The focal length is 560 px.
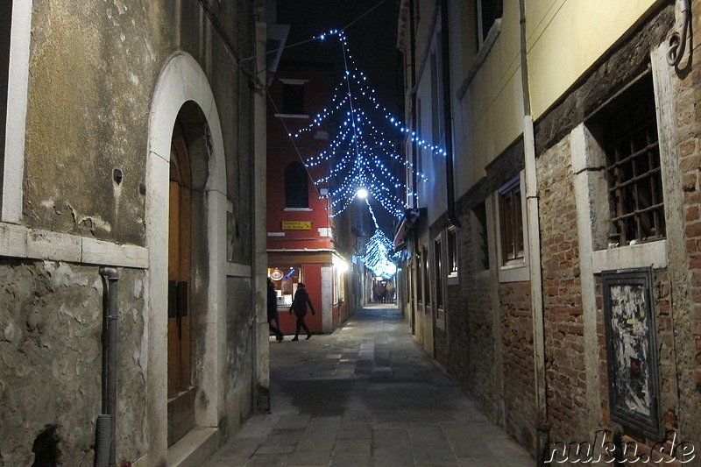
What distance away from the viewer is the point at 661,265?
3.14 m

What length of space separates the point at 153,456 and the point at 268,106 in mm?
16133

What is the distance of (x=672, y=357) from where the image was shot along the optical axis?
306 centimetres

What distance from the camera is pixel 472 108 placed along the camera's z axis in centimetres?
772

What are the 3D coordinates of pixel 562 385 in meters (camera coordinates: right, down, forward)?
(1.77, 1.28, 4.70)

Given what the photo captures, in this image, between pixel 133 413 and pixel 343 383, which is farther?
pixel 343 383

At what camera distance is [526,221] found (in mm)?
5621

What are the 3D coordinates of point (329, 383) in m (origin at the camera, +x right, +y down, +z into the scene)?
(-0.36, 2.58, 9.67)

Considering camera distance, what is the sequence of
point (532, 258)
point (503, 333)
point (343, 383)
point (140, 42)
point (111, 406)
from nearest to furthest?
point (111, 406)
point (140, 42)
point (532, 258)
point (503, 333)
point (343, 383)

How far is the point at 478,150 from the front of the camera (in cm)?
744

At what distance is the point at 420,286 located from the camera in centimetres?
1602

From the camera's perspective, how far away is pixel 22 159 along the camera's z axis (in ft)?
8.66

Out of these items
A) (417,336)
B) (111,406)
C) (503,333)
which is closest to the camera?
(111,406)

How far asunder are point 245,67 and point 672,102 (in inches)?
221

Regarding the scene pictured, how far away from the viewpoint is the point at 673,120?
294 cm

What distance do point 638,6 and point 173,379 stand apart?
4744mm

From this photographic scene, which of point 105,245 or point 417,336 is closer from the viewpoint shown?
point 105,245

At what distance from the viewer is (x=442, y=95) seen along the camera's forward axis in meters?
10.1

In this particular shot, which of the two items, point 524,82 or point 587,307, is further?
point 524,82

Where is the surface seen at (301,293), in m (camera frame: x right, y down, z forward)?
(-1.44, 1.76, 16.58)

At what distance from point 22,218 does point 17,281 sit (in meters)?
0.30

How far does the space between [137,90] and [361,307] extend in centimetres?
3579

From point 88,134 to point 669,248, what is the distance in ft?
11.0
